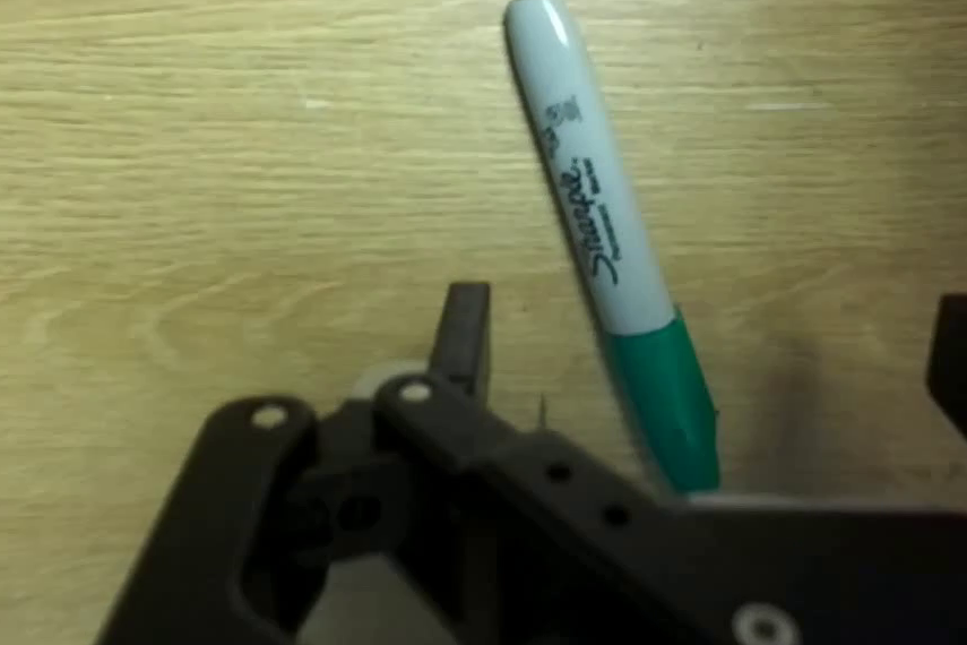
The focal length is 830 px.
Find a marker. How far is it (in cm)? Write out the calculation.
Location: (640, 321)
Endpoints: (577, 256), (646, 232)
Size in pixels = sqrt((646 - 577)^2 + (256 - 232)^2) = 73 px
True size: about 1.9 cm
Distance from the camera = focal length * true size / size in pixels = 830 * 1.9 / 73 = 21.6 cm
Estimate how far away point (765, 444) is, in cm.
24.7
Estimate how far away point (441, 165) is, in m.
0.222
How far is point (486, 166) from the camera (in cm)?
22.2
